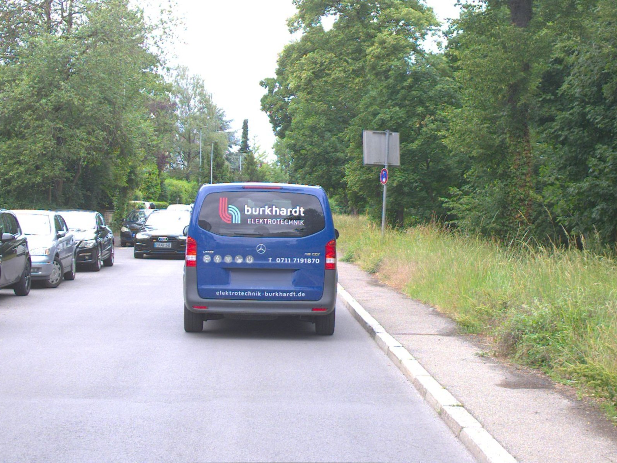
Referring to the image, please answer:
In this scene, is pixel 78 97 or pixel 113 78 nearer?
pixel 78 97

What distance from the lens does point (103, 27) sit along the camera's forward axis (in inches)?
1961

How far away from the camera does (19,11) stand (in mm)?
51469

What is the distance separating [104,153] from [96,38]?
5103 mm

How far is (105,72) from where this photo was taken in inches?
1974

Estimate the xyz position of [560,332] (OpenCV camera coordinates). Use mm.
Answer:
(2371, 943, 12488)

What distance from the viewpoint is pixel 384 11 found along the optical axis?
58.1 meters

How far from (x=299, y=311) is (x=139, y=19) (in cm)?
3822

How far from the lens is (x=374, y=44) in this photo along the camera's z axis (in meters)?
57.9

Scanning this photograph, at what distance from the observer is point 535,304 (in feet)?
46.3

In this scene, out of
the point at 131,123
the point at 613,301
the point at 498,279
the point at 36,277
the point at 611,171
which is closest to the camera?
the point at 613,301

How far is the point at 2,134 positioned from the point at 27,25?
4633 mm

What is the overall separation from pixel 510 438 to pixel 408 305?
1231 cm

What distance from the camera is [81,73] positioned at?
53715 mm

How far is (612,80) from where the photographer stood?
38.5 m

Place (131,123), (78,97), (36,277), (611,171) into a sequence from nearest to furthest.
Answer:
(36,277)
(611,171)
(78,97)
(131,123)

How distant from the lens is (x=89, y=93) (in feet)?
167

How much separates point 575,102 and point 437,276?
18.2 m

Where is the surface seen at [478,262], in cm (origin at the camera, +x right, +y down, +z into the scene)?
(271, 49, 2111)

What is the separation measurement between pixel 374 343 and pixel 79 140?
35688 millimetres

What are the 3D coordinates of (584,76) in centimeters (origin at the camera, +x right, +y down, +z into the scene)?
(819, -455, 3931)

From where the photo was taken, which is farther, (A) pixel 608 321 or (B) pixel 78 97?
(B) pixel 78 97

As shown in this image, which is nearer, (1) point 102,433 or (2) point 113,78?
(1) point 102,433
